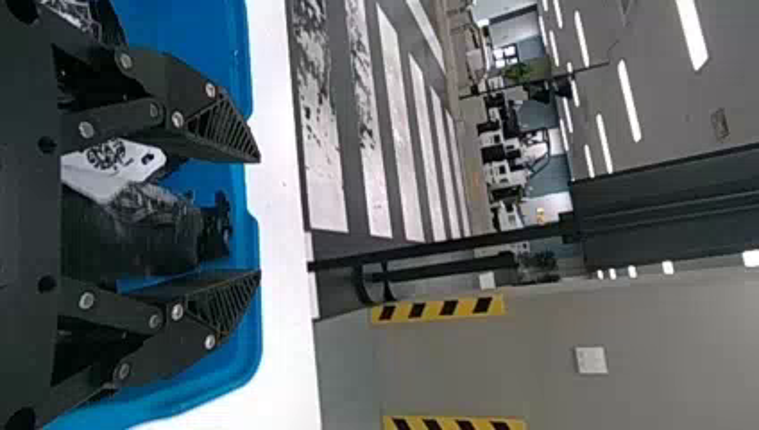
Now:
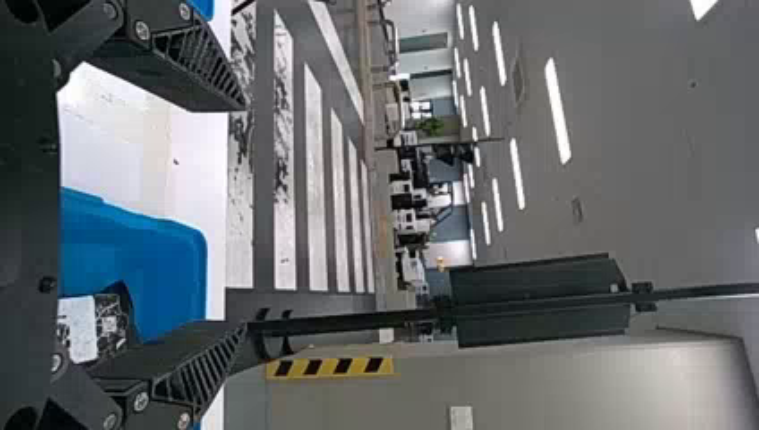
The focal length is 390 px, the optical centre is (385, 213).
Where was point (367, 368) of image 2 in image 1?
[476, 309]
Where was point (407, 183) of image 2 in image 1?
[497, 134]
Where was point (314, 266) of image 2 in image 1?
[408, 214]
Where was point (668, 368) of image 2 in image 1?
out of view
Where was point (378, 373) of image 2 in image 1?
[488, 314]
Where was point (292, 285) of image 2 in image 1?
[388, 233]
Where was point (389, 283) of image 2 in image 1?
hidden
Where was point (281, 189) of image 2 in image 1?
[367, 133]
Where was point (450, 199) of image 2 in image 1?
[546, 148]
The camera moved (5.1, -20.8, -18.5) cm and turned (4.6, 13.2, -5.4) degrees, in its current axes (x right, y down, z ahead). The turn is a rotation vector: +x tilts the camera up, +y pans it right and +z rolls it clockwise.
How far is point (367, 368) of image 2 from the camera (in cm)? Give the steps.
In image 1: (476, 309)
Lens distortion: small
Without the rotation = (476, 309) rotated by (-4.6, -13.2, 5.4) degrees = (375, 344)
Shift in y = 344 - 368 = -24 px
Pixels from centre = 344 - 213 = 131 px
Depth = (focal length * move down - pixels from centre * move ahead) / shift = (390 * (-20.8) - 131 * (-18.5)) / (-24) = (-8112 - (-2423.5)) / (-24) = -5688.5 / (-24) = 237.0 cm
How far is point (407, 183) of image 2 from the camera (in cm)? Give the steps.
In image 1: (497, 134)
Lens distortion: small
Without the rotation = (497, 134) rotated by (-4.6, -13.2, 5.4) degrees = (409, 175)
Shift in y = 175 - 183 = -8 px, too small to triangulate
Estimated depth: about 983.3 cm
